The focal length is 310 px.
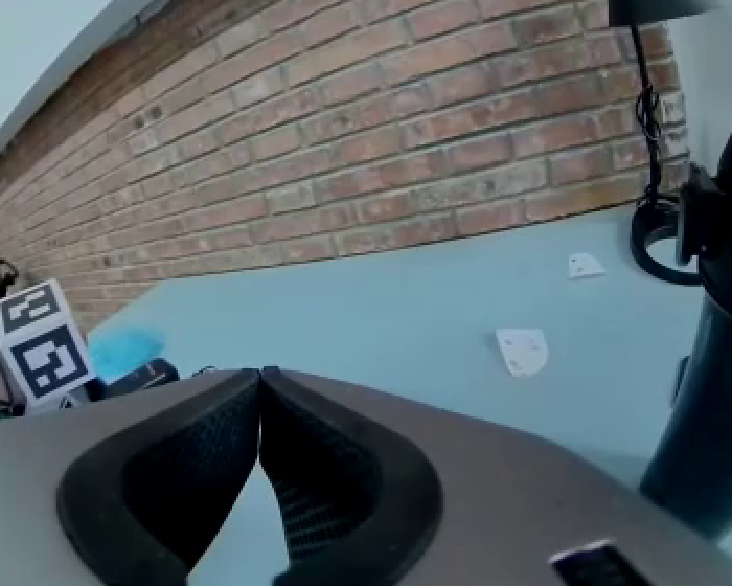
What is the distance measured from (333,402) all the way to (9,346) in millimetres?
258

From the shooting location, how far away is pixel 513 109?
47.2 centimetres

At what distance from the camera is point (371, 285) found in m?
0.523

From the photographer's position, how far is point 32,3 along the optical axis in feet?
0.884

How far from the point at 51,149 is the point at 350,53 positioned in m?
1.034

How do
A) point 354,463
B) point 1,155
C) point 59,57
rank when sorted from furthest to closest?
1. point 1,155
2. point 59,57
3. point 354,463

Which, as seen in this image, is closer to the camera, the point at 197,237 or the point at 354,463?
the point at 354,463

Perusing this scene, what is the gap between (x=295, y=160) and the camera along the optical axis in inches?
22.05

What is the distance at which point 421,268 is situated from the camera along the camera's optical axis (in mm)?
532

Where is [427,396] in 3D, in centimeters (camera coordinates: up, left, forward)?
(-9.7, -5.9, 31.4)

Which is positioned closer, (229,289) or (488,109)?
(488,109)

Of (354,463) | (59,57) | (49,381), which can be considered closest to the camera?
(354,463)

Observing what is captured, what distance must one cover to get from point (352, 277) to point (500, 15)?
506 millimetres

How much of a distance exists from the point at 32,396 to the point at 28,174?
1.254 meters

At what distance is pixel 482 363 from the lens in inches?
13.16

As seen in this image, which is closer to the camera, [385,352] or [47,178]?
[385,352]

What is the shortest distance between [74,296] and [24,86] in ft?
2.817

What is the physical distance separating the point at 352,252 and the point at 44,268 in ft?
4.535

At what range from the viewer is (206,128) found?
21.50 inches

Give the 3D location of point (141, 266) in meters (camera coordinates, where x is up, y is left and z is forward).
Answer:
(0.049, 0.654, 0.781)

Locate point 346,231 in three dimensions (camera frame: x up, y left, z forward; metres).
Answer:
(0.120, 0.036, 0.622)

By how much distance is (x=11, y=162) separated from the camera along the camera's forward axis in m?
0.686

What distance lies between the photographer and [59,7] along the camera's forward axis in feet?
0.942
